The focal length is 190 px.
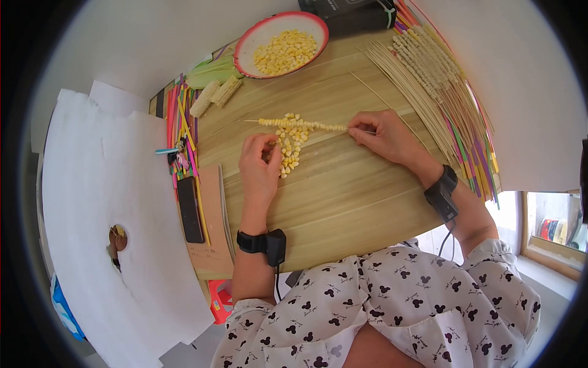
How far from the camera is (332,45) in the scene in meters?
0.341

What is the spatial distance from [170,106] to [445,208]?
2.226ft

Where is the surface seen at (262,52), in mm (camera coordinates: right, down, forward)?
(-109, -303, 356)

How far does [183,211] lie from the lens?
0.390 metres

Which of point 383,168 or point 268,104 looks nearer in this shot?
point 383,168

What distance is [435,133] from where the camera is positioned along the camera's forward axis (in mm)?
302

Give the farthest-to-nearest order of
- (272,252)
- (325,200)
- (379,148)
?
(325,200) > (272,252) > (379,148)

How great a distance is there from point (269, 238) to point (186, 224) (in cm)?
25.0

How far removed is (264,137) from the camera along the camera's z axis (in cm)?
32.5

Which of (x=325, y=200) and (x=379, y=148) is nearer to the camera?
(x=379, y=148)

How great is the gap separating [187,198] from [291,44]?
16.91 inches

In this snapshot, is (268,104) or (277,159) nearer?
(277,159)

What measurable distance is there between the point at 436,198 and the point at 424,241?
36.20 inches

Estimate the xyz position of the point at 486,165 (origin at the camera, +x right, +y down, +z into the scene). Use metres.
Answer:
(0.377, -0.034, 0.263)

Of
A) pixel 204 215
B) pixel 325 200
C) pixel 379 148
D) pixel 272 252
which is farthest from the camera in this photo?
pixel 204 215

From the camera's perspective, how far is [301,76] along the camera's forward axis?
0.353m

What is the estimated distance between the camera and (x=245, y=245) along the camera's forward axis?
0.311m

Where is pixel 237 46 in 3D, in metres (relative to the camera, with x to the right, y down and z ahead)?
(-0.165, -0.312, 0.326)

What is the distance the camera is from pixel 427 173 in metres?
0.259

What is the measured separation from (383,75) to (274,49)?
0.248 meters

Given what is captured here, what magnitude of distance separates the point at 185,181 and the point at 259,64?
1.082 feet

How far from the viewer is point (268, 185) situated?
0.310 meters

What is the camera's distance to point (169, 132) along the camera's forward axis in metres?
0.391
